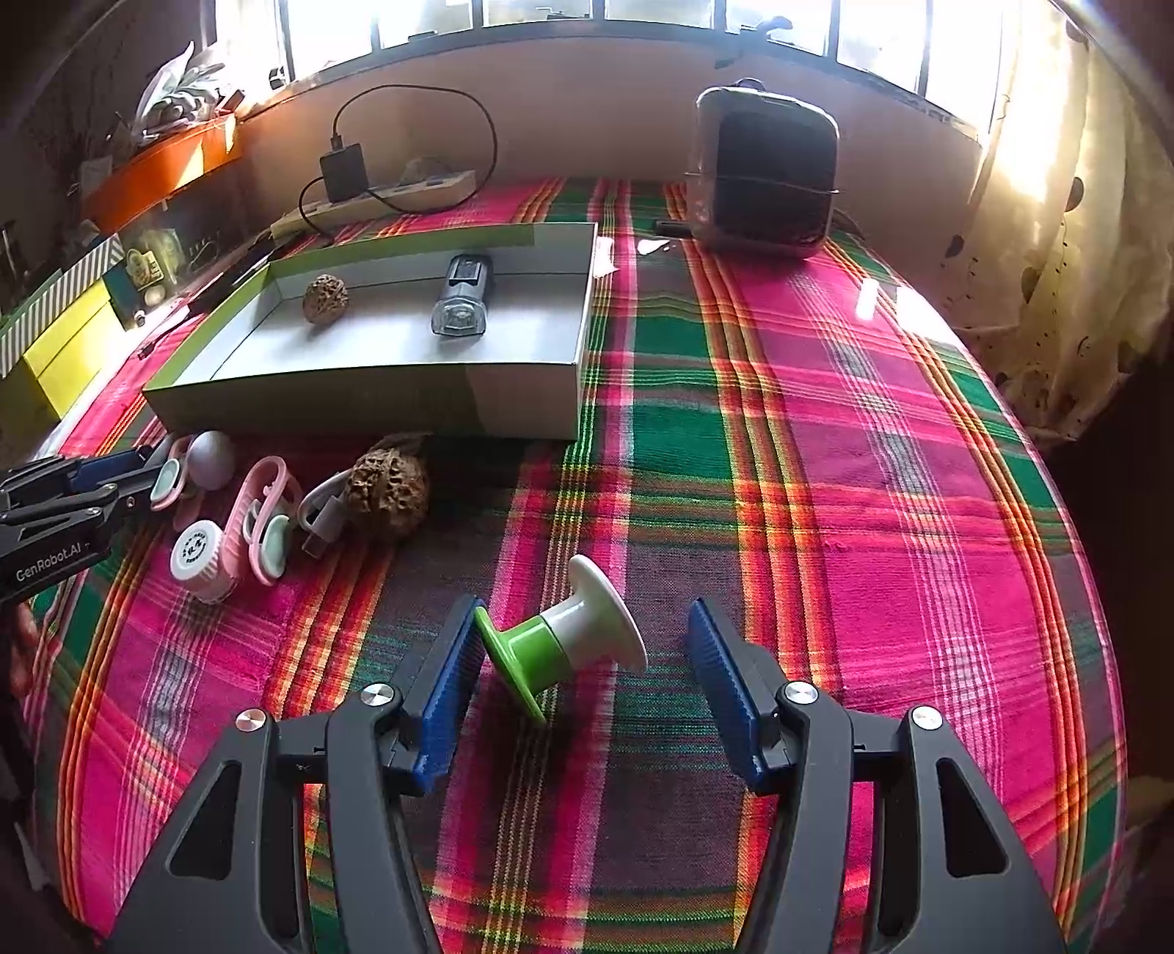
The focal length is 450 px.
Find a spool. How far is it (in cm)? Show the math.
Location: (544, 650)
Opposite edges: (498, 671), (625, 605)
Size in pixels = sqrt((625 - 498)^2 + (671 - 605)^2) = 143 px
Physical size ≈ 3.3 cm
Distance = focal length * physical size / size in pixels = 450 * 3.3 / 143 = 10.4 cm
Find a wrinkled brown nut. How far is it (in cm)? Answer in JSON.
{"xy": [385, 494], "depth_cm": 12.8}
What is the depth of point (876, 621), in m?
0.120
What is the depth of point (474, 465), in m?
0.160
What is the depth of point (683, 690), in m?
0.112
